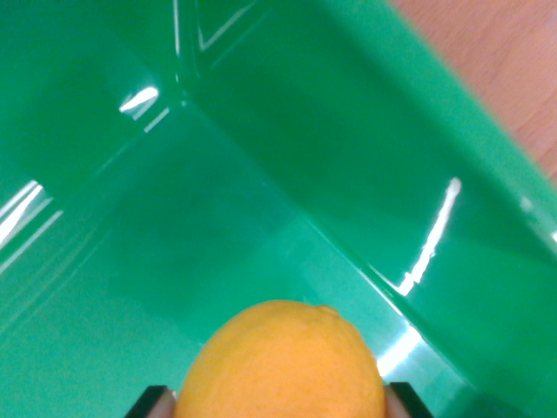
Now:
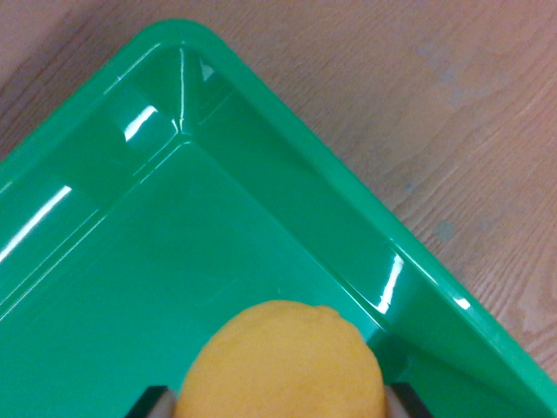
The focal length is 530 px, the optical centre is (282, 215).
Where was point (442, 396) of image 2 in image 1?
out of view
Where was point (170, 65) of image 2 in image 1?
out of view
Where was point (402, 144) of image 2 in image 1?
[501, 112]
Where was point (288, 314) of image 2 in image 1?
moved
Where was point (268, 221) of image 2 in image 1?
[304, 225]
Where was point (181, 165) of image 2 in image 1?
[173, 139]
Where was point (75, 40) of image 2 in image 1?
out of view
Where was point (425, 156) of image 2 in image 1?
[534, 129]
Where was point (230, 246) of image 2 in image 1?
[246, 263]
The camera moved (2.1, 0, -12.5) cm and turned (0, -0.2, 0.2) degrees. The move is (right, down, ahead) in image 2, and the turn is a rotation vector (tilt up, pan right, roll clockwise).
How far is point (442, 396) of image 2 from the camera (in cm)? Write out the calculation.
Same point in image 1: out of view, so can't triangulate
Estimated depth ≈ 35.4 cm
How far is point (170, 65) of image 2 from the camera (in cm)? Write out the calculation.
Same point in image 1: out of view, so can't triangulate
Estimated depth ≈ 25.0 cm
